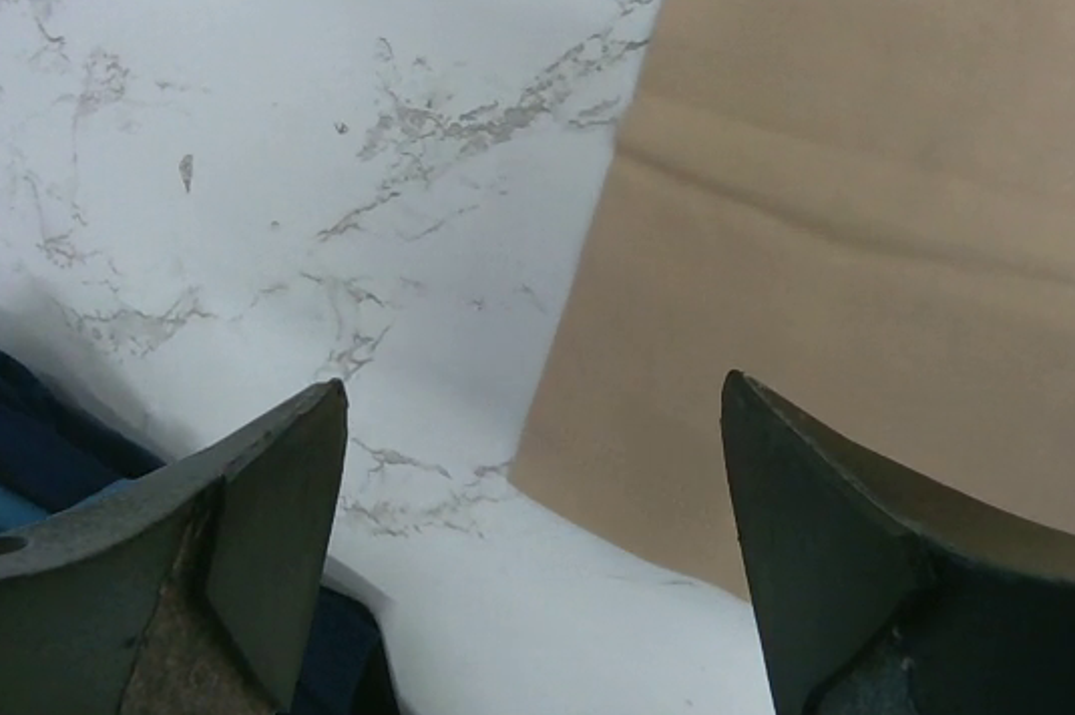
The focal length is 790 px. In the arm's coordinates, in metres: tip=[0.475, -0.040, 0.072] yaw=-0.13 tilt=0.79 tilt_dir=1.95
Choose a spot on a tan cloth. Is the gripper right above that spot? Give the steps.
Tan cloth: pixel (887, 199)
Going straight down, the gripper lands at: (631, 331)
Gap right in the picture ≈ 0.056 m
Gap up in the picture ≈ 0.035 m
Picture right, in the arm's axes = (cos(yaw), sin(yaw)) = (cos(-0.13), sin(-0.13)) = (0.992, -0.130)
Picture up, in the arm's axes = (-sin(yaw), cos(yaw)) = (0.130, 0.992)
Move = gap right * picture right + gap up * picture up = 0.056 * (0.992, -0.130) + 0.035 * (0.130, 0.992) = (0.060, 0.027) m
Target = tip + move = (0.475, -0.040) + (0.060, 0.027) = (0.535, -0.013) m
Distance to move = sqrt(0.060^2 + 0.027^2) = 0.066 m
Lined up (within 0.02 m)? 0.066 >= 0.02, so no
